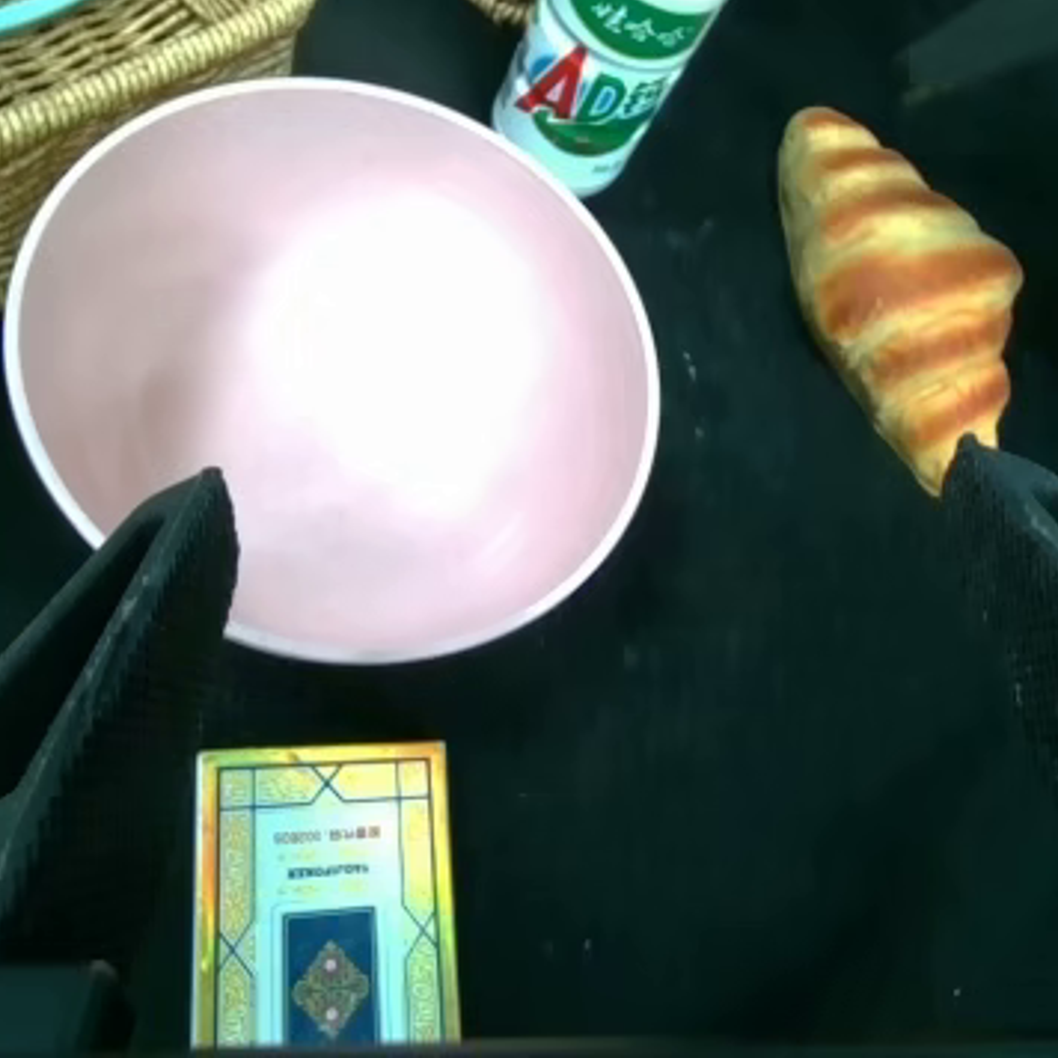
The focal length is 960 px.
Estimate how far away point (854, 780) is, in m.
0.29
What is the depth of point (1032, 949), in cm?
29.2
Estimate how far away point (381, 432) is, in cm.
28.1
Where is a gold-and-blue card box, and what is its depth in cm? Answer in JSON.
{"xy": [328, 896], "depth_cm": 22.6}
